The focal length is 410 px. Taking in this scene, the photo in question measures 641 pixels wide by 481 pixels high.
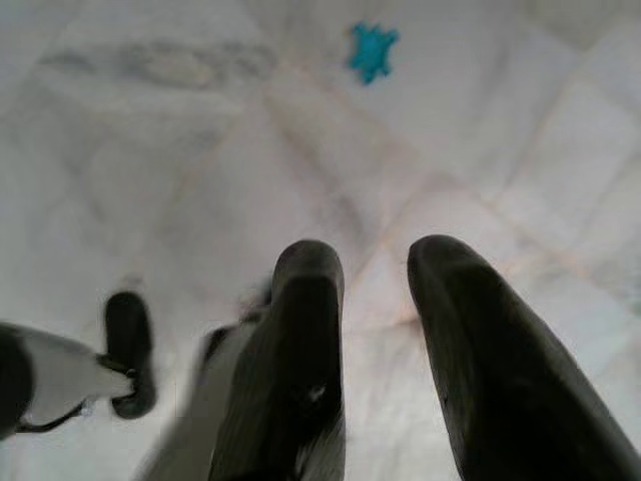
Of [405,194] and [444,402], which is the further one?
[405,194]

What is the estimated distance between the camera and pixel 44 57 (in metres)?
0.654

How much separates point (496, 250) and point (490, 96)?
0.803 feet

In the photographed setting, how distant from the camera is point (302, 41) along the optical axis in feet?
2.097

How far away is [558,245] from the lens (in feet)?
2.114

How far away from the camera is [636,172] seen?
64.2cm

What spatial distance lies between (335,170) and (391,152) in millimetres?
93

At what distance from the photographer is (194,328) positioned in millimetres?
647

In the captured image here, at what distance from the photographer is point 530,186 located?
0.642 metres

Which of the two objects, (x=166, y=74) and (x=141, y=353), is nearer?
(x=141, y=353)

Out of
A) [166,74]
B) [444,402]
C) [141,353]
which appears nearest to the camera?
[444,402]

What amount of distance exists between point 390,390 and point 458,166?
1.222 feet

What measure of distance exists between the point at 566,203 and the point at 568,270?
0.349ft

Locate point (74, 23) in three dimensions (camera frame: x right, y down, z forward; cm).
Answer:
(-40.0, -35.0, 65.3)

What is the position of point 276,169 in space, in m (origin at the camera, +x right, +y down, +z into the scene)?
(-0.069, -0.109, 0.642)

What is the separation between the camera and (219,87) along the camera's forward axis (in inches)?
25.33

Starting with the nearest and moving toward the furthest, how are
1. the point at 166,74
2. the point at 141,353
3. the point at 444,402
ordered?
the point at 444,402
the point at 141,353
the point at 166,74

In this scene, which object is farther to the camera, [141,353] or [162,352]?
[162,352]

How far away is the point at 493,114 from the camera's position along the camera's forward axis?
2.099 feet

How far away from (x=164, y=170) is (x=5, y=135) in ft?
0.883

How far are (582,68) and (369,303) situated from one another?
0.508m

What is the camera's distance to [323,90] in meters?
0.639

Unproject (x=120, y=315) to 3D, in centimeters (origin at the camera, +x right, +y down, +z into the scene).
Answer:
(-30.6, 11.7, 61.6)
